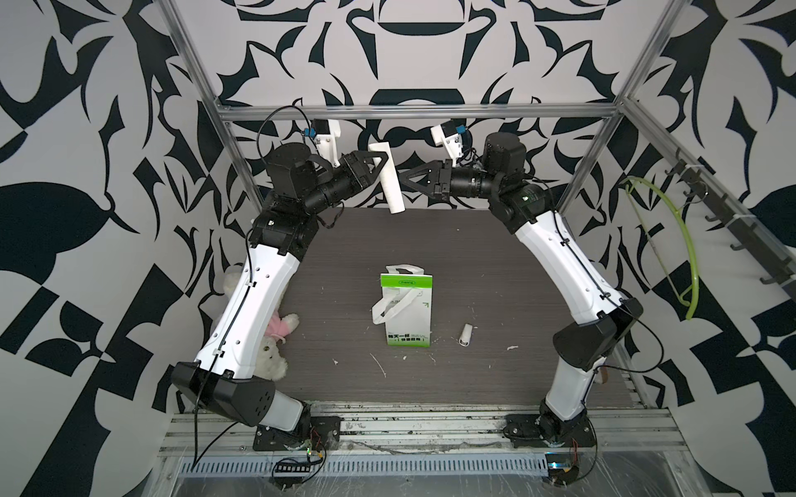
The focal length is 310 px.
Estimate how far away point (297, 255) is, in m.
0.482
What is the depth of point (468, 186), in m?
0.581
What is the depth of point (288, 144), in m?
0.480
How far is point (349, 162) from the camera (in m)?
0.533
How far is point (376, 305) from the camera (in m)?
0.702
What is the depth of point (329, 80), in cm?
88.5
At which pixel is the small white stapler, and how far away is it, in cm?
(465, 338), 87.8 cm
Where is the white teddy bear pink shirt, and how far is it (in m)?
(271, 361), 0.799 m
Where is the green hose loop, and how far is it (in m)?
(627, 181), 0.908 m
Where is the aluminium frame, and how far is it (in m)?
(621, 109), 0.915 m
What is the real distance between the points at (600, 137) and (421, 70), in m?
0.614
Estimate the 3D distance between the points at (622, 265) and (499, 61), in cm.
69.6
